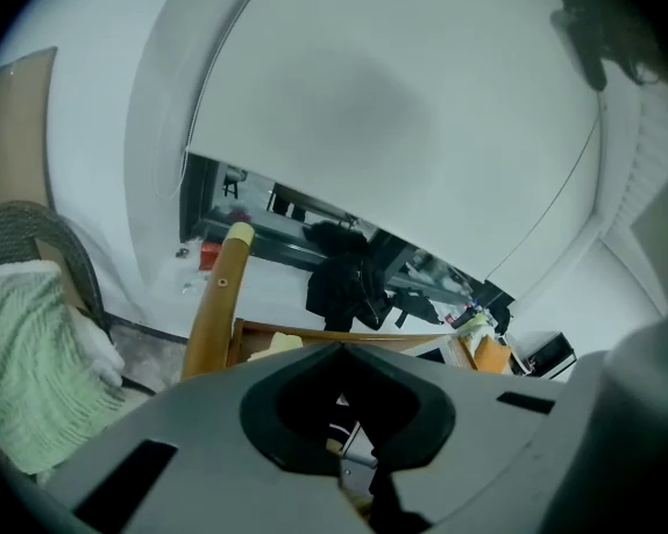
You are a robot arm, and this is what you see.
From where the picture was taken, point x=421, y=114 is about 0.36 metres away.
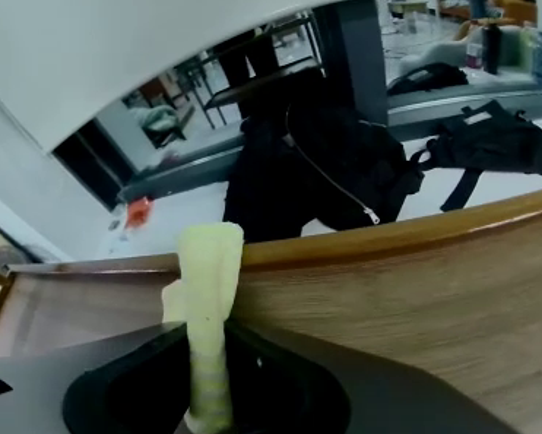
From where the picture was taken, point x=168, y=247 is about 0.55 metres away.
